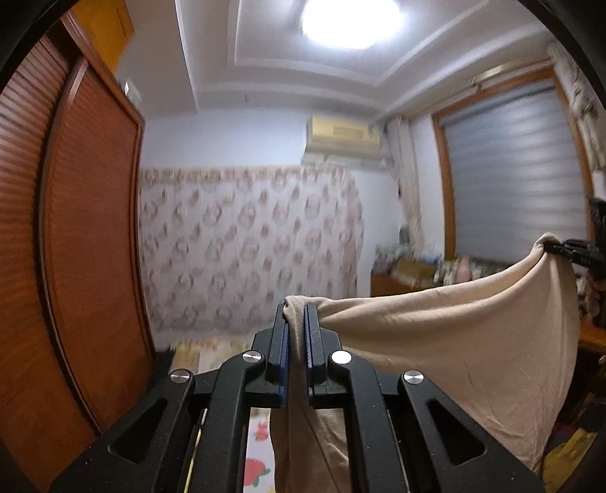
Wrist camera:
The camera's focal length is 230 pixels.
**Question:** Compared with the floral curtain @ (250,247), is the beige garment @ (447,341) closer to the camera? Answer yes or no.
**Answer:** yes

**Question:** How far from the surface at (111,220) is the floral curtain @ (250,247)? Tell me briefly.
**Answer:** Approximately 1.32 m.

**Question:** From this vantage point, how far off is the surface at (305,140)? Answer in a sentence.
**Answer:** It's roughly 2.00 m from the lens.

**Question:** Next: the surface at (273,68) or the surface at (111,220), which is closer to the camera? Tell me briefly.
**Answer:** the surface at (111,220)

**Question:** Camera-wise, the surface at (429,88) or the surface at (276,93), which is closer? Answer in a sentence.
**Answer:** The surface at (429,88) is nearer.

